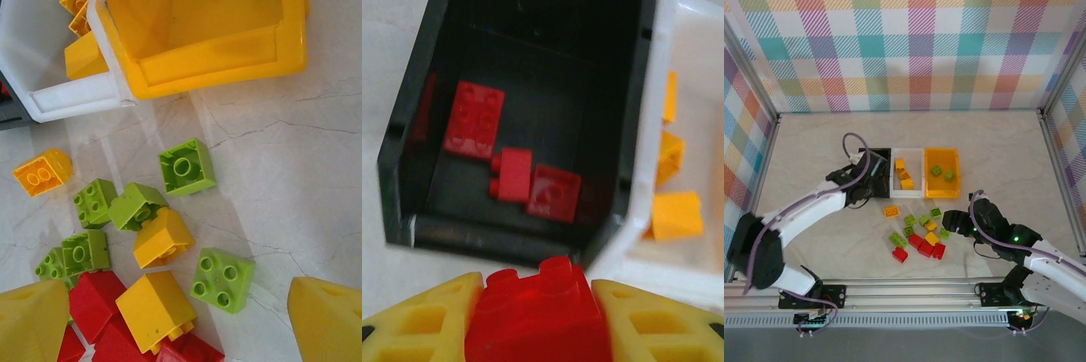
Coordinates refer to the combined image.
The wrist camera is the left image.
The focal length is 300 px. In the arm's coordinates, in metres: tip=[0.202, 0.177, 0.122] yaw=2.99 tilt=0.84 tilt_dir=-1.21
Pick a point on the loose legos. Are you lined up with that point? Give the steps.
Loose legos: pixel (160, 241)
Going straight down, the gripper lands at: (262, 273)
Error right in the picture ≈ -0.056 m
Error up in the picture ≈ 0.021 m
Picture right, in the arm's axes = (cos(yaw), sin(yaw)) = (cos(2.99), sin(2.99)) = (-0.989, 0.151)
Picture up, in the arm's axes = (-sin(yaw), cos(yaw)) = (-0.151, -0.989)
Move = error right × picture right + error up × picture up = -0.056 × (-0.989, 0.151) + 0.021 × (-0.151, -0.989) = (0.052, -0.029) m
Target = tip + move = (0.202, 0.177) + (0.052, -0.029) = (0.254, 0.148) m
Distance to move = √(0.052² + (-0.029)²) = 0.060 m
Lined up (within 0.02 m)? 0.060 ≥ 0.02, so no
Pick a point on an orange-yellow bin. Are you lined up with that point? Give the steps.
Orange-yellow bin: pixel (221, 64)
Going straight down, the gripper lands at: (262, 273)
Error right in the picture ≈ -0.004 m
Error up in the picture ≈ 0.127 m
Picture right, in the arm's axes = (cos(yaw), sin(yaw)) = (cos(2.99), sin(2.99)) = (-0.989, 0.151)
Picture up, in the arm's axes = (-sin(yaw), cos(yaw)) = (-0.151, -0.989)
Move = error right × picture right + error up × picture up = -0.004 × (-0.989, 0.151) + 0.127 × (-0.151, -0.989) = (-0.015, -0.126) m
Target = tip + move = (0.202, 0.177) + (-0.015, -0.126) = (0.187, 0.051) m
Distance to move = √((-0.015)² + (-0.126)²) = 0.127 m
Lined up (within 0.02 m)? 0.127 ≥ 0.02, so no
